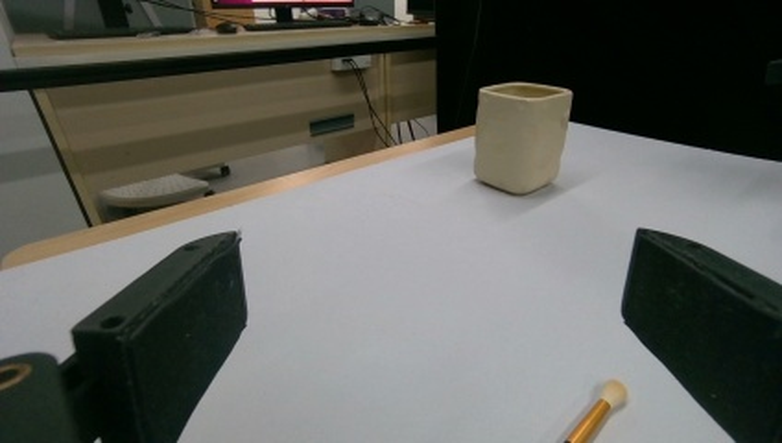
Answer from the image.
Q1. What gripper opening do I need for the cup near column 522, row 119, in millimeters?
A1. That'd be about 95 mm.

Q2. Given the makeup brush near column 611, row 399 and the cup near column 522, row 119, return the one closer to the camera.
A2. Closer: the makeup brush

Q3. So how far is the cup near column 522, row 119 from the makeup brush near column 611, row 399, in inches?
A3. About 10.9 in apart.

